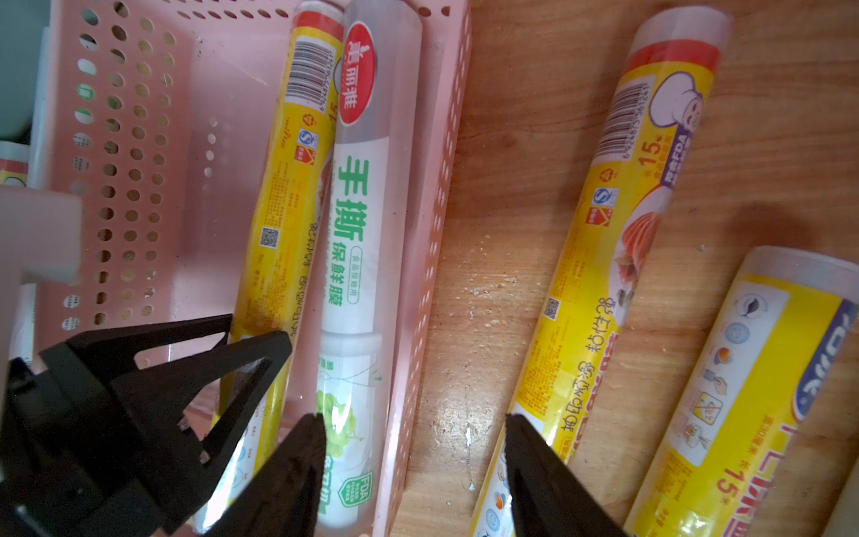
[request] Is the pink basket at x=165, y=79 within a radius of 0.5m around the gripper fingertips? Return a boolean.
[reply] True
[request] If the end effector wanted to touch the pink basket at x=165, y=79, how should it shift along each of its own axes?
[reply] Left: 0.203m, up: 0.103m and forward: 0.206m
